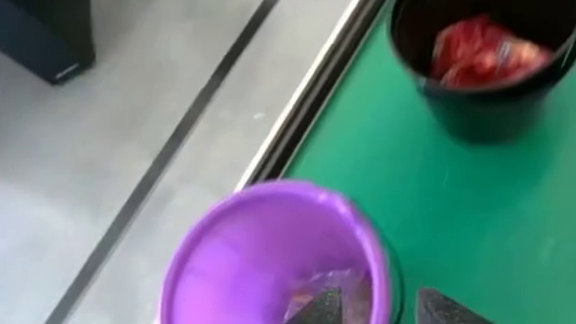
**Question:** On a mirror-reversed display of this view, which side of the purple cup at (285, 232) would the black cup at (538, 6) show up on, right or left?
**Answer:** left

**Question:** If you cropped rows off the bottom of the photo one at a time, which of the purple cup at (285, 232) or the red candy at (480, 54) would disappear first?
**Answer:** the purple cup

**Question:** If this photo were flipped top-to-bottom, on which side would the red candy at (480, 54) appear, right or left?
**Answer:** right

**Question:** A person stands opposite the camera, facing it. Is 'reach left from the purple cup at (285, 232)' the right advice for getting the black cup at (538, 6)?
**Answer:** yes

